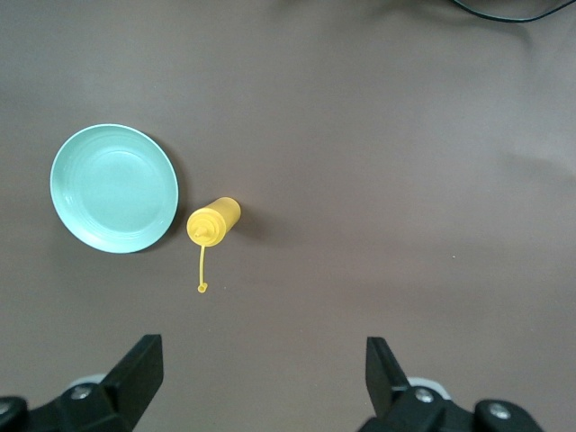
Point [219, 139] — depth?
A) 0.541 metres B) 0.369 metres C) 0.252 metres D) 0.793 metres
A
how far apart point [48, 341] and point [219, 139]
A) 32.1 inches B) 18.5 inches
B
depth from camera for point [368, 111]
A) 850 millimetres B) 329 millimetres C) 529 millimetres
C
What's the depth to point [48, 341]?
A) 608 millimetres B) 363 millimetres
A
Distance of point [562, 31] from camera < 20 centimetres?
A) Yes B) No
B
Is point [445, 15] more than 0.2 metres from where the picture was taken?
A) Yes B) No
A
